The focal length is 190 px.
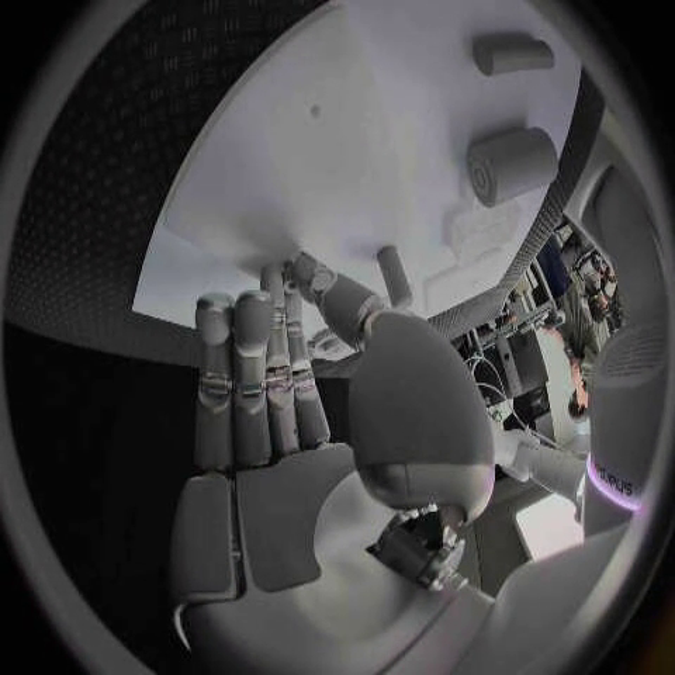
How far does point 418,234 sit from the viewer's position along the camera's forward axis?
14.2 cm

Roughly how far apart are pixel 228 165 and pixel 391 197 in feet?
0.293

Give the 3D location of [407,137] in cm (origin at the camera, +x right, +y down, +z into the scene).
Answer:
(3.7, -8.1, 7.1)

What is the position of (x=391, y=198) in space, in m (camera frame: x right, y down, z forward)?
(0.036, -0.067, 0.101)

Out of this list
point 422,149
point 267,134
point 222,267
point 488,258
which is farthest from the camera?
point 488,258

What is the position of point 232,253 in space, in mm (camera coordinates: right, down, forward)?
(-61, -41, 103)

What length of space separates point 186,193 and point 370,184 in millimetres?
93

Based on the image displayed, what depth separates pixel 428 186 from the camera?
0.101m

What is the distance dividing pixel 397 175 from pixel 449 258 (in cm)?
13.1

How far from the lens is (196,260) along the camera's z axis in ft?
0.328

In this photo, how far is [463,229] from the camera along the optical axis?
126 millimetres

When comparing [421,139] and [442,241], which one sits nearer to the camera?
[421,139]

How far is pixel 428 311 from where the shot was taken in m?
0.306

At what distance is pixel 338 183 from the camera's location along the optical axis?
0.086 metres

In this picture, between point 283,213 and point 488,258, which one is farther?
point 488,258

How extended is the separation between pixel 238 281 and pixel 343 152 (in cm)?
10.3

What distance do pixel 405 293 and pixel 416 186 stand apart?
5.7 centimetres

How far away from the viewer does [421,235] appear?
14.4 centimetres

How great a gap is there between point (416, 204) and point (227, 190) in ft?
0.390

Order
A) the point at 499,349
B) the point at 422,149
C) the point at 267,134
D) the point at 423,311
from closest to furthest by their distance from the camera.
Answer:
the point at 267,134
the point at 422,149
the point at 423,311
the point at 499,349

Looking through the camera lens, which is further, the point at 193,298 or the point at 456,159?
the point at 193,298

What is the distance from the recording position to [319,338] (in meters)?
0.265

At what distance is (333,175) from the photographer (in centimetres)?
8.1
